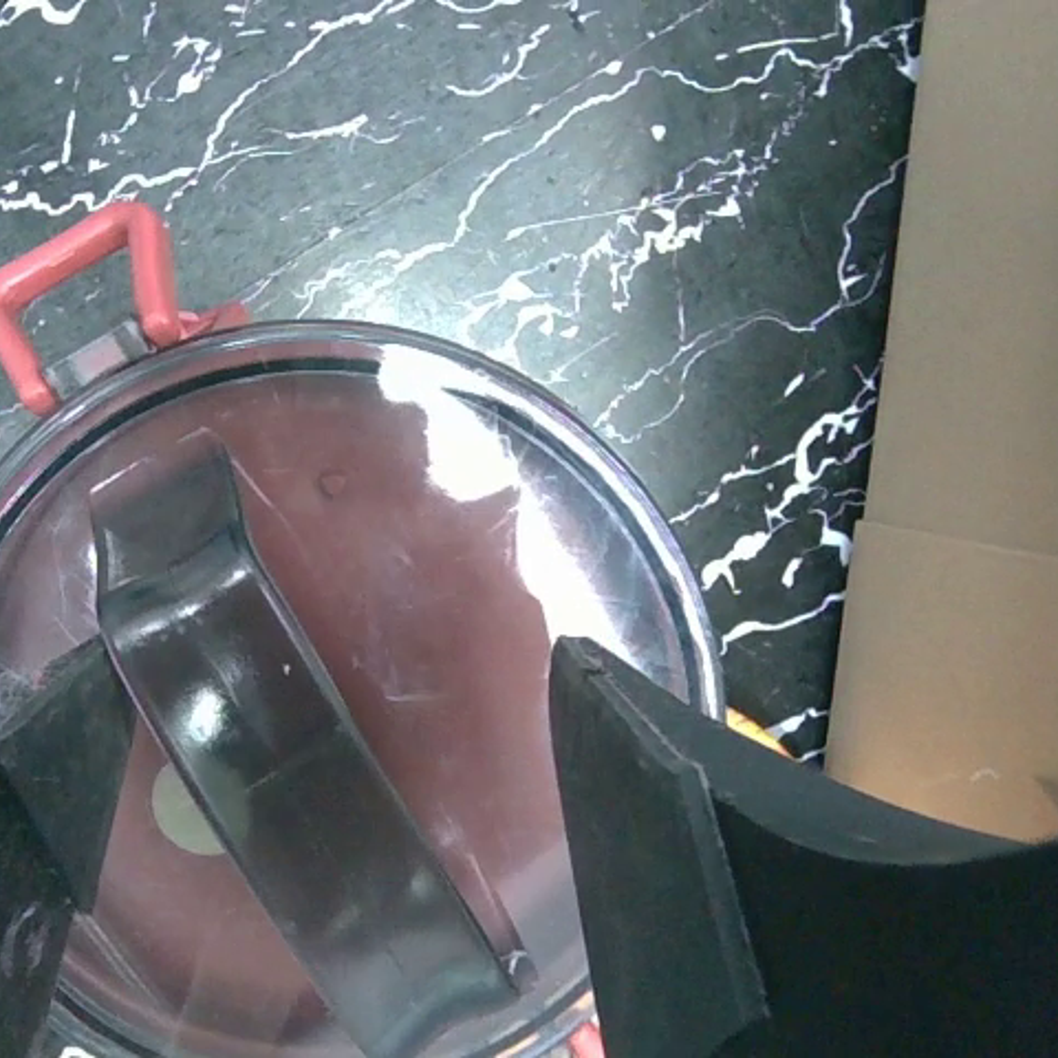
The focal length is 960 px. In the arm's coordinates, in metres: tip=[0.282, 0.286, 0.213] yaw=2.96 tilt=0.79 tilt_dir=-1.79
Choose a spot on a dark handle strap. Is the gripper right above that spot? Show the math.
Dark handle strap: pixel (203, 598)
Going straight down, the gripper lands at: (337, 651)
Error right in the picture ≈ -0.018 m
Error up in the picture ≈ 0.011 m
Picture right, in the arm's axes = (cos(yaw), sin(yaw)) = (cos(2.96), sin(2.96)) = (-0.984, 0.181)
Picture up, in the arm's axes = (-sin(yaw), cos(yaw)) = (-0.181, -0.984)
Move = error right · picture right + error up · picture up = -0.018 · (-0.984, 0.181) + 0.011 · (-0.181, -0.984) = (0.016, -0.014) m
Goal = tip + move = (0.282, 0.286) + (0.016, -0.014) = (0.298, 0.272) m
Distance to move = √(0.016² + (-0.014)²) = 0.021 m
Lined up (within 0.02 m)? 0.021 ≥ 0.02, so no
